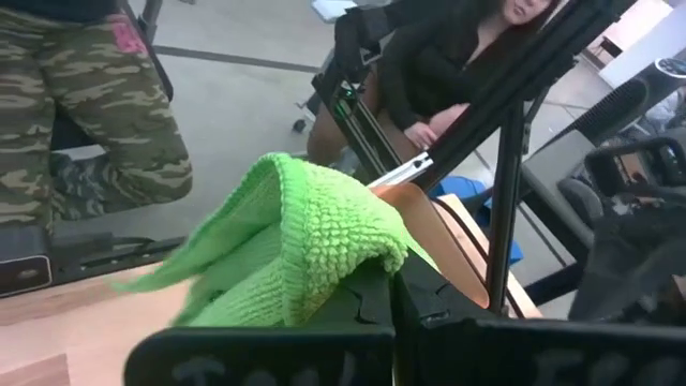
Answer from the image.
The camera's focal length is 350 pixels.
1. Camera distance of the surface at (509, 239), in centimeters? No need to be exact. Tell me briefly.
Close to 41 cm.
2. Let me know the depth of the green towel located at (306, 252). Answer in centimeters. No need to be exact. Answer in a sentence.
The camera is 8 cm from the green towel located at (306, 252).
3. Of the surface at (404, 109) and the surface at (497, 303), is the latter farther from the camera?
no
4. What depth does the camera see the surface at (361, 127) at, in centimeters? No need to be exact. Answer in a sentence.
Its depth is about 61 cm.
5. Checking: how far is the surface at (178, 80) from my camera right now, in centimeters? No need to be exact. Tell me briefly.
168 cm, roughly.
